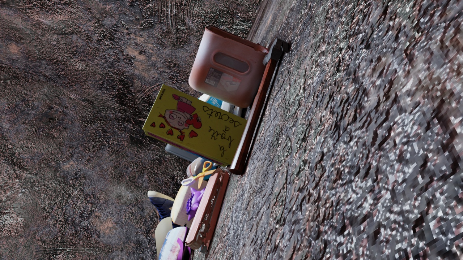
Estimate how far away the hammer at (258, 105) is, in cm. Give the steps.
Edge pixels: (281, 40), (231, 172)
Actual span across the line of sight ≈ 27.9 cm
Span in the image = √((281 − 231)² + (172 − 40)²) = 141 px
Focal length ≈ 330 px
Distance = focal length × actual span ÷ span in the image = 330 × 27.9 ÷ 141 = 65.3 cm
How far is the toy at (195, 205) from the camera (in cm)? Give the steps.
Edge pixels: (199, 190), (188, 220)
Actual span across the line of sight ≈ 8.6 cm
Span in the image = √((199 − 188)² + (220 − 190)²) = 32 px
Distance = focal length × actual span ÷ span in the image = 330 × 8.6 ÷ 32 = 88.7 cm
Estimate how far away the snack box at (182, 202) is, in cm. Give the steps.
Edge pixels: (197, 180), (180, 225)
Actual span across the line of sight ≈ 15.4 cm
Span in the image = √((197 − 180)² + (225 − 180)²) = 48 px
Distance = focal length × actual span ÷ span in the image = 330 × 15.4 ÷ 48 = 105.9 cm
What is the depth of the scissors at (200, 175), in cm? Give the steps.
Edge pixels: (183, 185), (211, 161)
Actual span across the line of sight ≈ 10.4 cm
Span in the image = √((211 − 183)² + (185 − 161)²) = 37 px
Distance = focal length × actual span ÷ span in the image = 330 × 10.4 ÷ 37 = 92.8 cm
